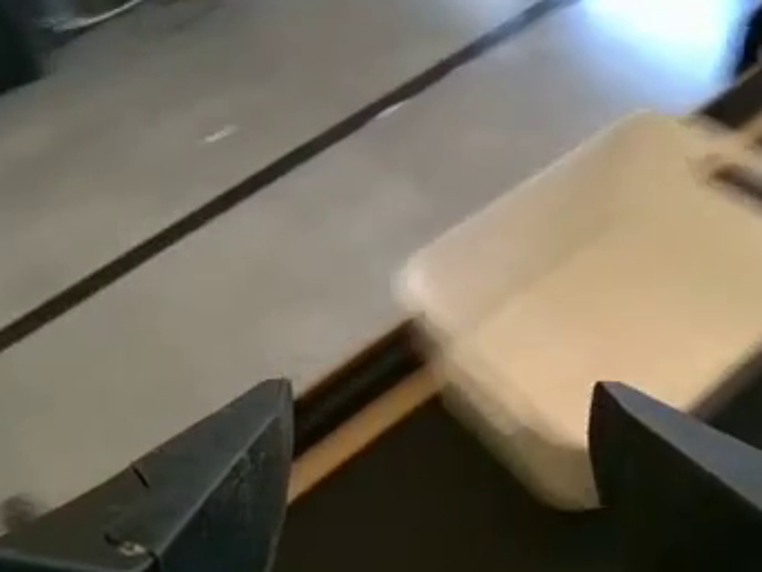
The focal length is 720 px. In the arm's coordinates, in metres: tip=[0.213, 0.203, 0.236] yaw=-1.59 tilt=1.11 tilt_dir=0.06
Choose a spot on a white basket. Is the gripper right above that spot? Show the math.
White basket: at (636, 295)
Where the gripper would land: below the picture
Offset right in the picture ~ 0.101 m
Offset up in the picture ~ 0.221 m
Picture right, in the arm's axes = (cos(yaw), sin(yaw)) = (cos(-1.59), sin(-1.59)) = (-0.019, -1.000)
Picture up, in the arm's axes = (-sin(yaw), cos(yaw)) = (1.000, -0.019)
Move = offset right * picture right + offset up * picture up = 0.101 * (-0.019, -1.000) + 0.221 * (1.000, -0.019) = (0.219, -0.105) m
Goal = tip + move = (0.213, 0.203) + (0.219, -0.105) = (0.432, 0.098) m
Length of the move = sqrt(0.219**2 + (-0.105)**2) = 0.243 m
Lined up (within 0.02 m)? 0.243 >= 0.02, so no
